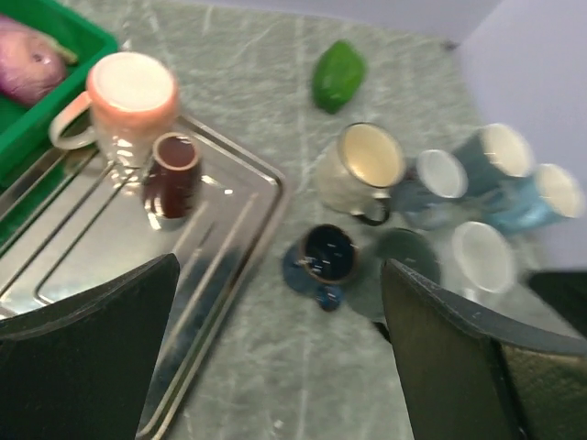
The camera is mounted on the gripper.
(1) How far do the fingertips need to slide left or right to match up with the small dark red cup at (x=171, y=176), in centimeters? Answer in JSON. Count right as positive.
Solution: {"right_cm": -10.8}
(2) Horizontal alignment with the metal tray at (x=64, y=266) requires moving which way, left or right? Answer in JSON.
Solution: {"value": "left"}
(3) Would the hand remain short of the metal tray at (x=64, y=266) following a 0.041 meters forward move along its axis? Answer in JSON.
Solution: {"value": true}
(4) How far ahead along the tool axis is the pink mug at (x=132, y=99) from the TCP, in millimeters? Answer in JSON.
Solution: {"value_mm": 217}
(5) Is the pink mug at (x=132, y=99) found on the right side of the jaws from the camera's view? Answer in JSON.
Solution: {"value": false}
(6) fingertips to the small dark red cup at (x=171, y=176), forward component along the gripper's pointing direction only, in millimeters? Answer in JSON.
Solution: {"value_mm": 160}
